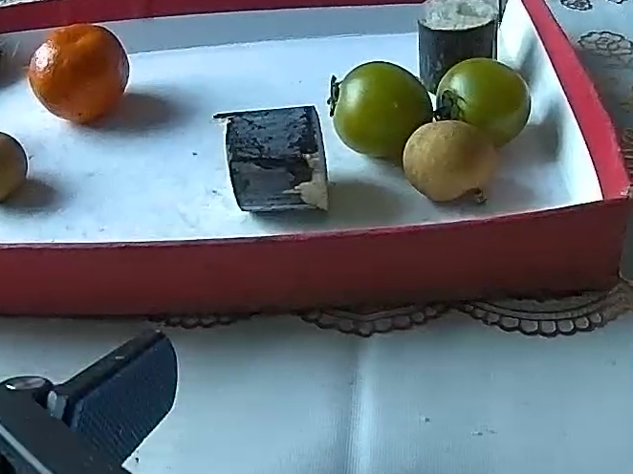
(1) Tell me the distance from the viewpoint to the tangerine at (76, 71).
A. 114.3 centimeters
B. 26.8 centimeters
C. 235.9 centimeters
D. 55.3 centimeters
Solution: B
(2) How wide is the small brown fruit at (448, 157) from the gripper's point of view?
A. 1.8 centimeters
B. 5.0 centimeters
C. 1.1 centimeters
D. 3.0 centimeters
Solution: D
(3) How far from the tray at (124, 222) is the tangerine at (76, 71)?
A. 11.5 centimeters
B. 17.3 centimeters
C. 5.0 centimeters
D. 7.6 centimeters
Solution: D
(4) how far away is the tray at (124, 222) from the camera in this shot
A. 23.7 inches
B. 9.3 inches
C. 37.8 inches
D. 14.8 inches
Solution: B
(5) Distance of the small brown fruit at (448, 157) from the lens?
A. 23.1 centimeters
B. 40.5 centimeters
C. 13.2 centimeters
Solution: A
